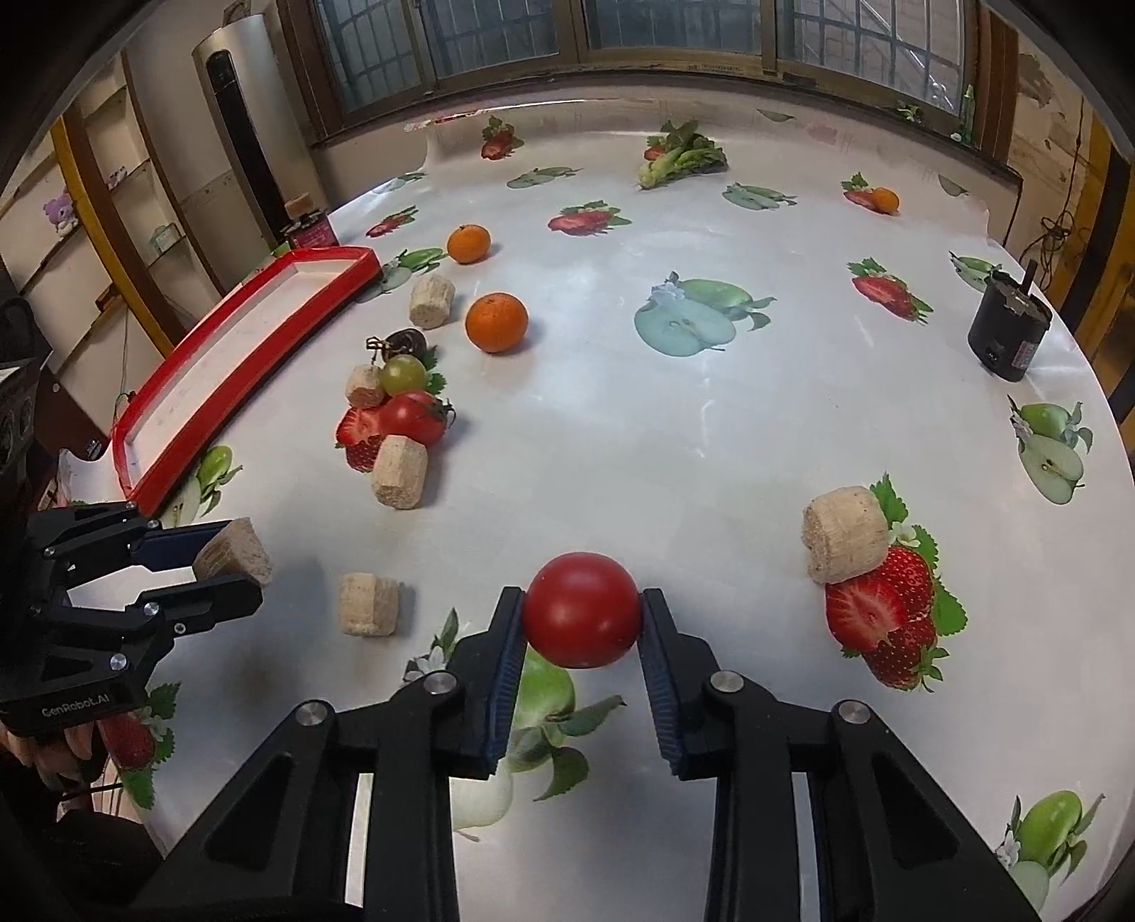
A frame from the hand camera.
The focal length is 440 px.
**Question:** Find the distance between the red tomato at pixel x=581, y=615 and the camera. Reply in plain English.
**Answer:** The camera is 104 mm from the red tomato at pixel x=581, y=615.

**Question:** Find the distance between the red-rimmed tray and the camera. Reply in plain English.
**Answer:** The camera is 348 mm from the red-rimmed tray.

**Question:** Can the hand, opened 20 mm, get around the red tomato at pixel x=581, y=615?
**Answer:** no

